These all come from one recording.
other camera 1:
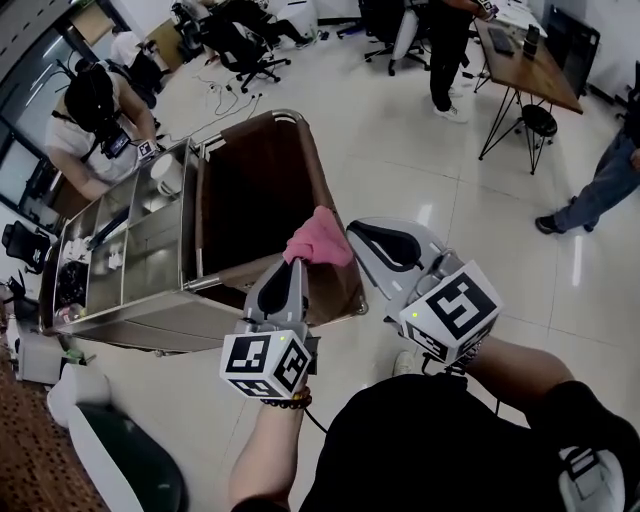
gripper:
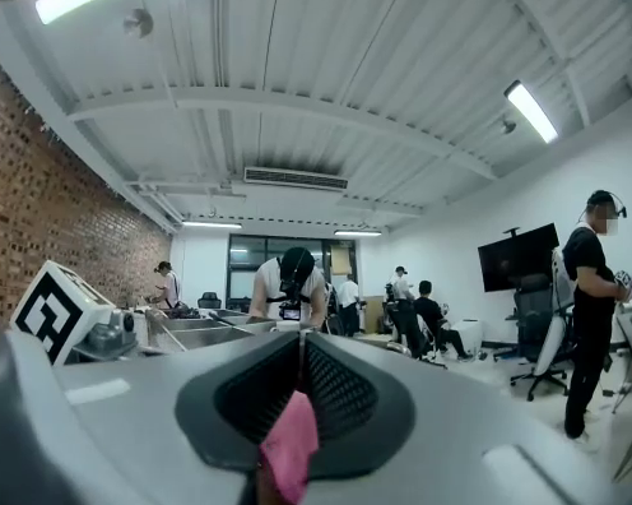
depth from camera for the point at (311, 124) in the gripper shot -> 1.86 metres
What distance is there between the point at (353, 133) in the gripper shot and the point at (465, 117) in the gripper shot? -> 1.42 metres
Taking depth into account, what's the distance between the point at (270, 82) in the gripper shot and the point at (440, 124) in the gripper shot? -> 2.00 metres
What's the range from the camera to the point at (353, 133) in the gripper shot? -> 2.01 metres
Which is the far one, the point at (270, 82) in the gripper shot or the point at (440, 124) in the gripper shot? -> the point at (440, 124) in the gripper shot
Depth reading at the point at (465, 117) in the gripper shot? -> 1.66 metres
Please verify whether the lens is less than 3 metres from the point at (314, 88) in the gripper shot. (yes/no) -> yes
